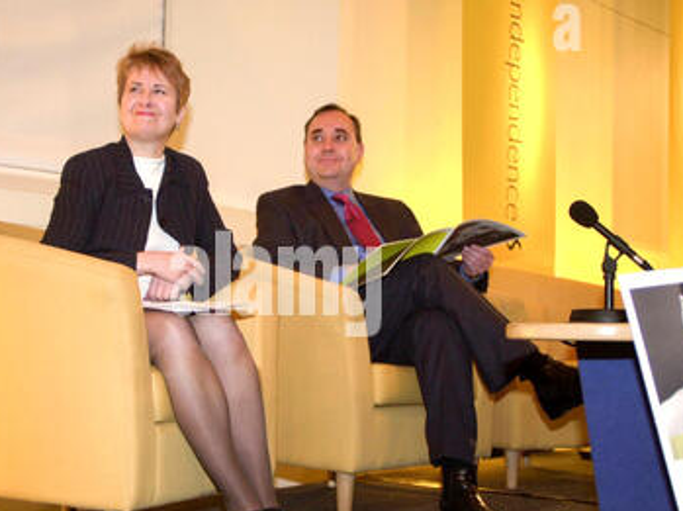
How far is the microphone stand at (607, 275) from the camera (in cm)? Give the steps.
Edge pixels: (607, 242), (606, 322)
True span across the line of sight ≈ 15.6 cm
Span in the image = sqrt((607 - 606)^2 + (322 - 242)^2) = 80 px
Focal length ≈ 960 px
Distance = focal length * true span / span in the image = 960 * 15.6 / 80 = 187.2 cm
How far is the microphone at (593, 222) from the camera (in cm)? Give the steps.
Edge pixels: (571, 203), (652, 269)
True span across the line of sight ≈ 21.2 cm
Span in the image = sqrt((652 - 571)^2 + (269 - 203)^2) = 104 px
Distance = focal length * true span / span in the image = 960 * 21.2 / 104 = 195.7 cm
